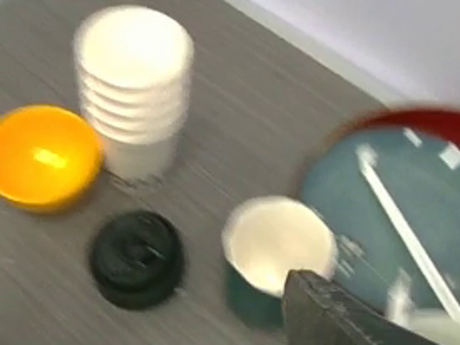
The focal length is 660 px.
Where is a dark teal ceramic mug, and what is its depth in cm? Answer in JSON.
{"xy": [275, 236], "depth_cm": 53.9}
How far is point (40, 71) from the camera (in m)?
0.755
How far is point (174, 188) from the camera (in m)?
0.672
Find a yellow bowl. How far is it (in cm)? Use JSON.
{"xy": [40, 153], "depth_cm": 66.5}
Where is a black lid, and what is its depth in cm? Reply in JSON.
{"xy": [138, 250], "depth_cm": 58.7}
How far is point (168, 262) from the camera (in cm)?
57.7
